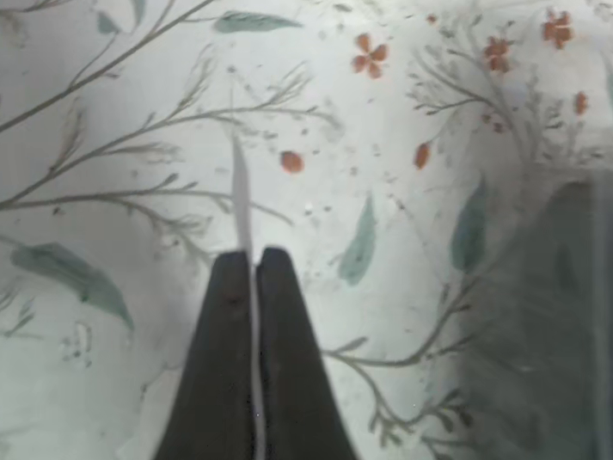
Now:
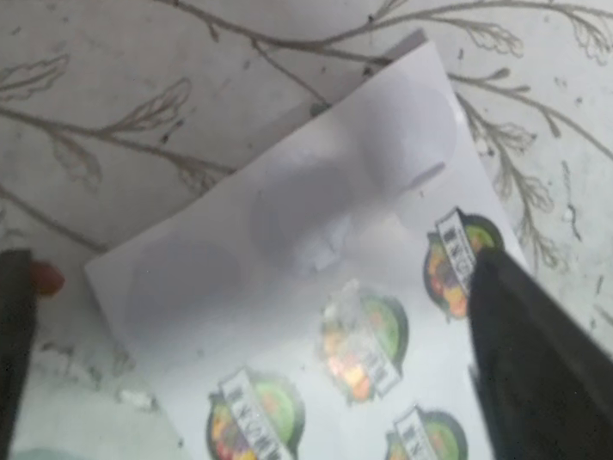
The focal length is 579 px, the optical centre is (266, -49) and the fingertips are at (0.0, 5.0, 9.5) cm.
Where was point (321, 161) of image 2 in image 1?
[29, 296]
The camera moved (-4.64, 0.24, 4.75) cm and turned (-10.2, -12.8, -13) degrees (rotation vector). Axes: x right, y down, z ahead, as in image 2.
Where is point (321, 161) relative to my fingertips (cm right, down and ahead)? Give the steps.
Same point in image 1: (29, 296)
Lens distortion: small
With the camera's turn undone = (29, 296) rotated by (10.2, 12.8, 13) degrees = (131, 112)
Shift in x = 131 - 321 = -190 px
Pixels from centre = 131 - 266 = -135 px
Depth = (focal length * move right - pixels from centre * move ahead) / shift = (579 * (-4.64) - (-135) * 4.75) / (-190) = (-2686.56 - (-641.25)) / (-190) = -2045.31 / (-190) = 10.8 cm
Right of the camera ≈ 1.0 cm
Down from the camera ≈ 3.7 cm
From the fingertips = (right, down, depth) - fingertips = (1.0, 3.7, 10.8) - (0.0, 5.0, 9.5) = (1.0, -1.3, 1.3) cm
Would closing now pinch that exact spot? no
